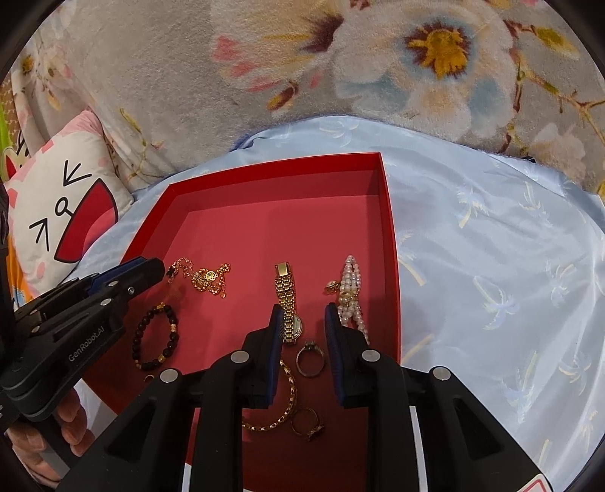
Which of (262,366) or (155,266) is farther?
(155,266)

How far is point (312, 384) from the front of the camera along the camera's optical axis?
13.6 cm

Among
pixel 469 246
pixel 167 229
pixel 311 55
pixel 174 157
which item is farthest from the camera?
pixel 174 157

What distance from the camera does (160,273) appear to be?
149 millimetres

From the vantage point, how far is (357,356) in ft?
0.257

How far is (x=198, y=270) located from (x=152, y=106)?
0.297 metres

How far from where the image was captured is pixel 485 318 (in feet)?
0.442

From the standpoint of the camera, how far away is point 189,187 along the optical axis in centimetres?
24.6

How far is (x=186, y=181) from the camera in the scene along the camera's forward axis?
0.782 feet

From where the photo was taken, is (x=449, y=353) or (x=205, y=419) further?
(x=449, y=353)

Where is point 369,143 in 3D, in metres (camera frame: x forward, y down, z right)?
(0.234, -0.124, 0.073)

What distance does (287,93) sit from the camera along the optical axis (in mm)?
239

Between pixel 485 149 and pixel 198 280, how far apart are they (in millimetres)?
377

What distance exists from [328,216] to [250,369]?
6.57 inches

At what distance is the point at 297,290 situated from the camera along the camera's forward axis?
0.179 meters

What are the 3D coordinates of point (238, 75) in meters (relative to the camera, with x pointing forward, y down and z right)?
(0.222, -0.224, -0.083)

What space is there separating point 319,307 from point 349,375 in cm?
9.7

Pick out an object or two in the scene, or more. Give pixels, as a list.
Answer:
- dark-stone ring [308, 424]
- silver ring [310, 358]
